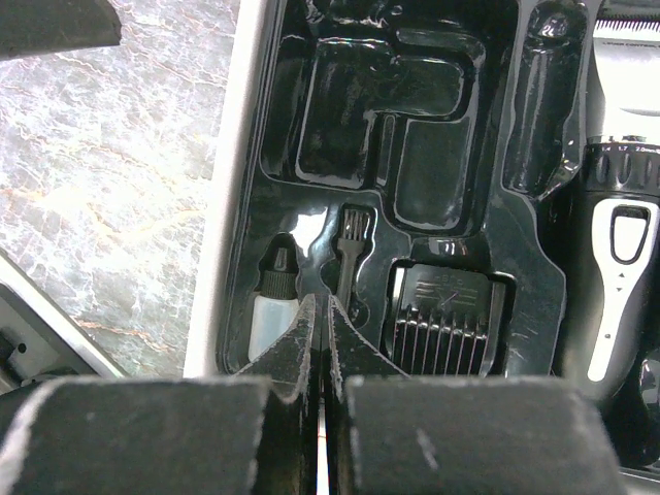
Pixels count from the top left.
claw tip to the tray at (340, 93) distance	126 mm.
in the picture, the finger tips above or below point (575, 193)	Below.
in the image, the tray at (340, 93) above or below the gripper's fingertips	Above.
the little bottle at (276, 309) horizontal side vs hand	Left.
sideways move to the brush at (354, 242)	13 mm right.
